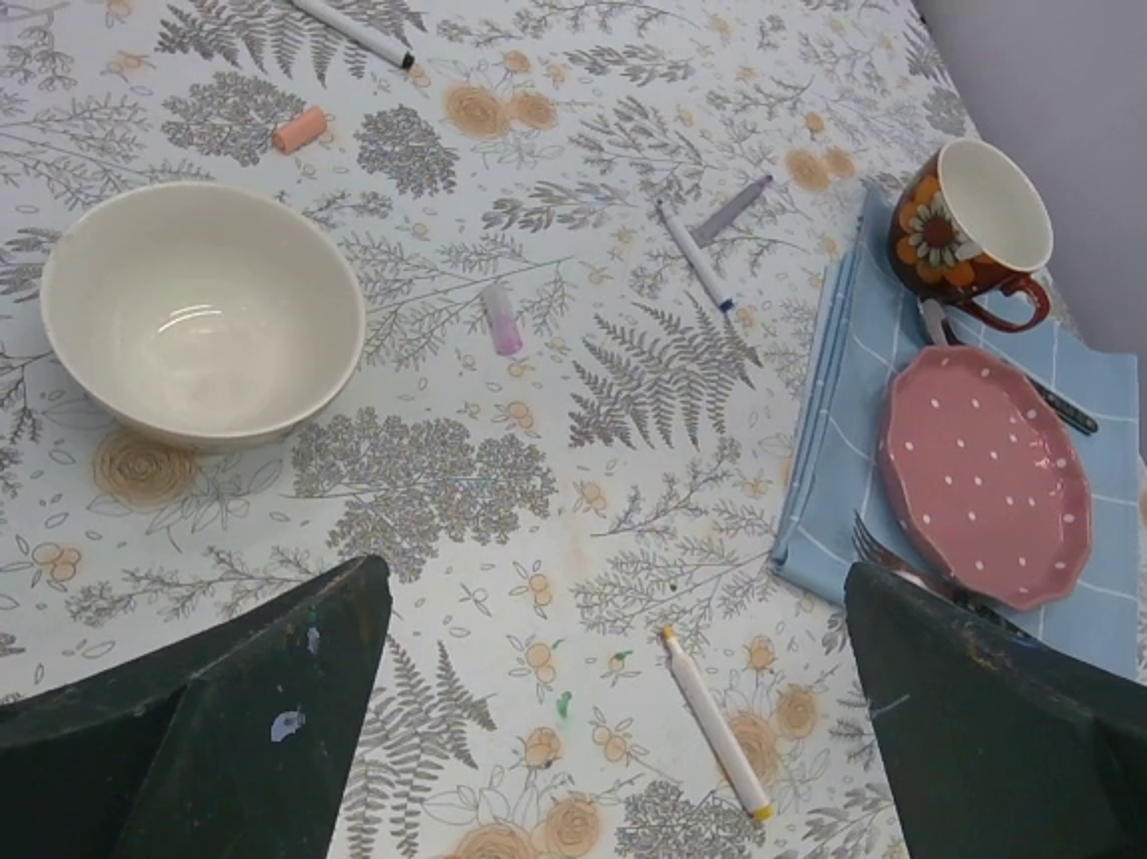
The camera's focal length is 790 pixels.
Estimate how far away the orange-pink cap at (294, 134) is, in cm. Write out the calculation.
Real span ≈ 3.2 cm
Opposite edges: (276, 147), (324, 115)
Span in pixels = sqrt((324 - 276)^2 + (147 - 115)^2) = 58 px
Depth = focal length * real span / span in pixels = 790 * 3.2 / 58 = 43.6 cm
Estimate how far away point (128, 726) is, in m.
0.07
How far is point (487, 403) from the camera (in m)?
0.42
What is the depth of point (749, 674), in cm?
43.8
